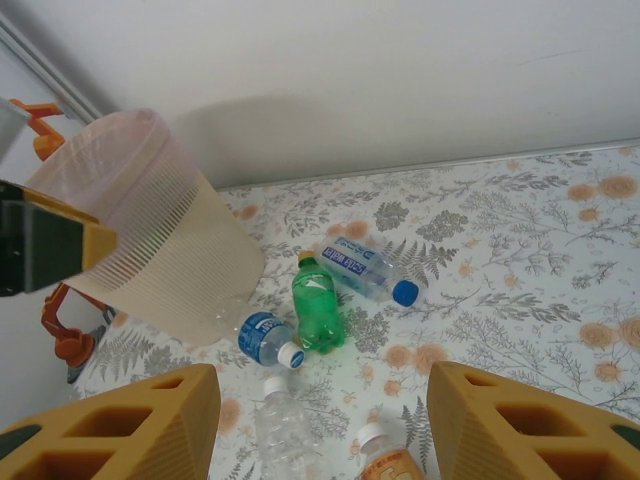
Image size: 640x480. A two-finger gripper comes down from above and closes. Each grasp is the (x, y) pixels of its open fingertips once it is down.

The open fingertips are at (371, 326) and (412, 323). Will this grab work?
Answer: No

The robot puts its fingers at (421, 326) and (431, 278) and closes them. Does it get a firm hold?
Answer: No

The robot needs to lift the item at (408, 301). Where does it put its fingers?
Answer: [[384, 309], [435, 291]]

